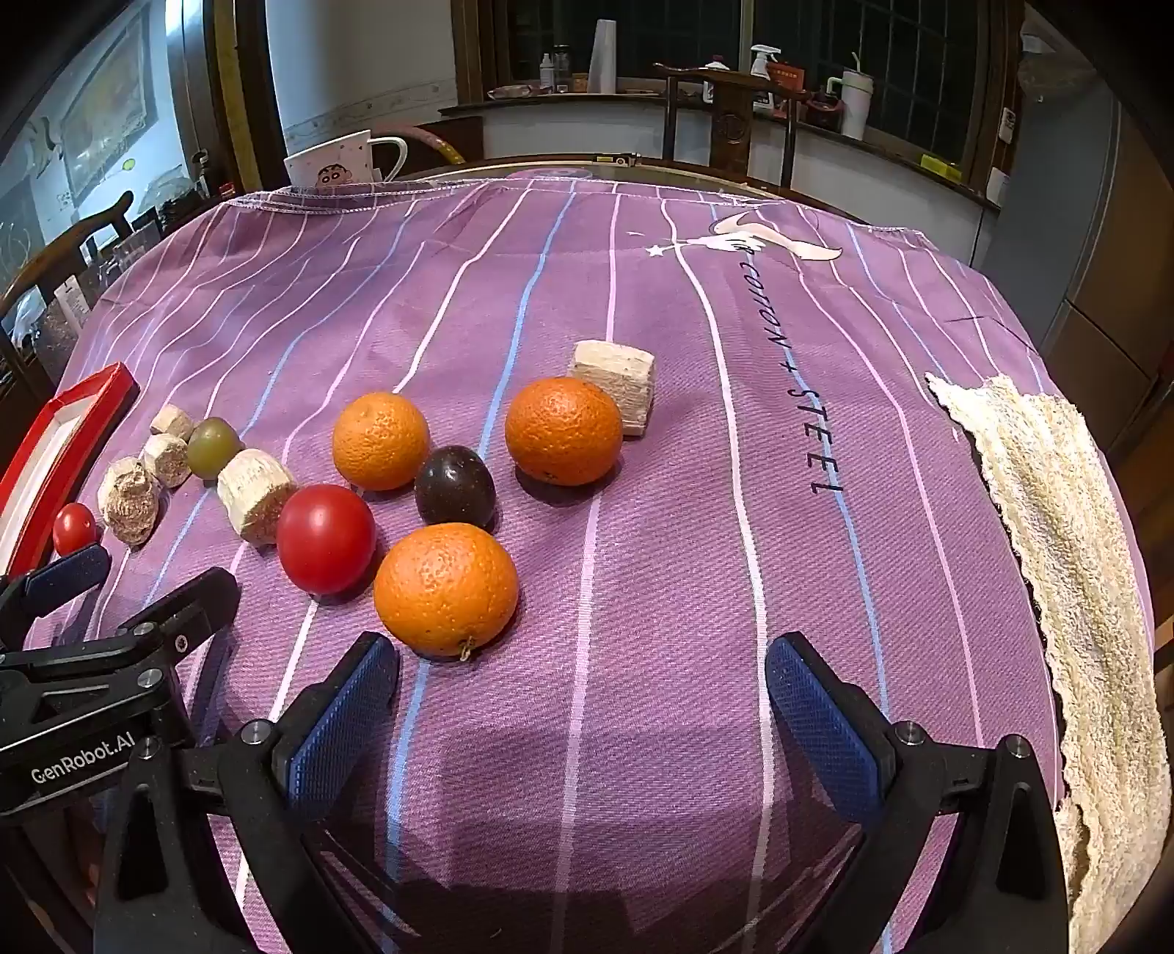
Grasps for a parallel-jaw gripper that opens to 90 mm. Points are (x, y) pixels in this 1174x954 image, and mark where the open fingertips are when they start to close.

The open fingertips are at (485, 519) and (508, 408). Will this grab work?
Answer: No

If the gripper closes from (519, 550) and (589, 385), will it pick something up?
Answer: No

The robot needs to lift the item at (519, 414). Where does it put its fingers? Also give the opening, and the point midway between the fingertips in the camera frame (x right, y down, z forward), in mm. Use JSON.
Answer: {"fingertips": [[486, 399], [632, 545]], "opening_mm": 77, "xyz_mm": [-10, -14, 139]}

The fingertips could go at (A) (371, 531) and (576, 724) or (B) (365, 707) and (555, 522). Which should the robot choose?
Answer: B

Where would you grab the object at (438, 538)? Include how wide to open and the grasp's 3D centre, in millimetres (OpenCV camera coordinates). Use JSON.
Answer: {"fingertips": [[361, 658], [543, 549]], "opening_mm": 57, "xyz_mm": [-33, 26, 112]}

